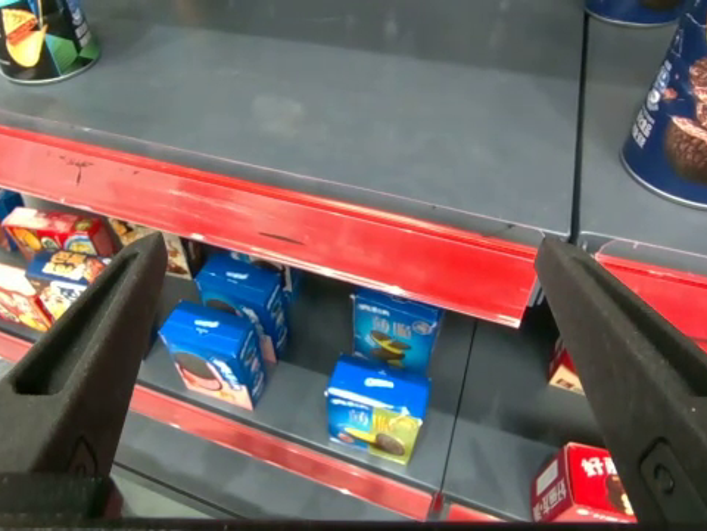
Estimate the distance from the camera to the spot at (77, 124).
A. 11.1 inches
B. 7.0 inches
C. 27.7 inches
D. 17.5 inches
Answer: A
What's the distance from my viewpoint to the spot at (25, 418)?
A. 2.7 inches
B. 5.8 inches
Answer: A
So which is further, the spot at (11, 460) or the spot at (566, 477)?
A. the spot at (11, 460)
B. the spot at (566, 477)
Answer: B
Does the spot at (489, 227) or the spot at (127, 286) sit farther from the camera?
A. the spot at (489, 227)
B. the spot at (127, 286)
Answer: A
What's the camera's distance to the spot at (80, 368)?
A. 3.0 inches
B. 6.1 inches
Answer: A
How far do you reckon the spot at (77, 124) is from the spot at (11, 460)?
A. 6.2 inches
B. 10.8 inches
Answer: B
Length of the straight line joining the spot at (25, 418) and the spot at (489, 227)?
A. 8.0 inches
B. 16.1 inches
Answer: A
